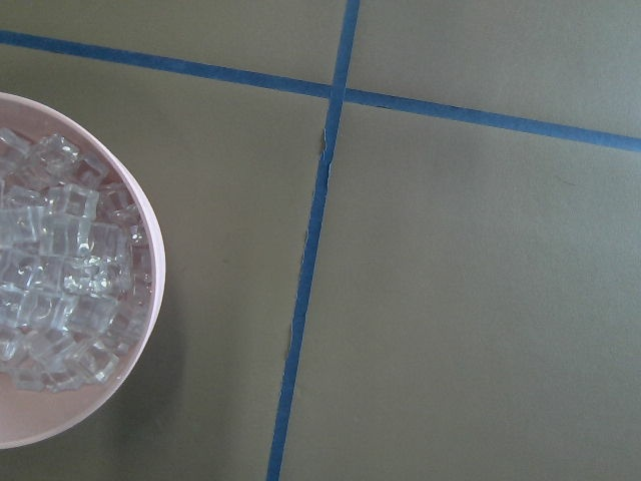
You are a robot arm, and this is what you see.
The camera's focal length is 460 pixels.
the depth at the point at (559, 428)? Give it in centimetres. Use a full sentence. The point at (559, 428) is at a depth of 36.1 cm.
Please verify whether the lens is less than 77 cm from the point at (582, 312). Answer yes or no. Yes.
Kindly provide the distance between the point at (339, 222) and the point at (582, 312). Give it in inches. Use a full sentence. A string stretched from the point at (339, 222) to the point at (582, 312) would measure 7.9 in.
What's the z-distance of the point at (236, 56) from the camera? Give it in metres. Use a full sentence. The estimated depth of the point at (236, 56) from the camera is 0.346 m.
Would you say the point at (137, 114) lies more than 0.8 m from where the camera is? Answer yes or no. No.
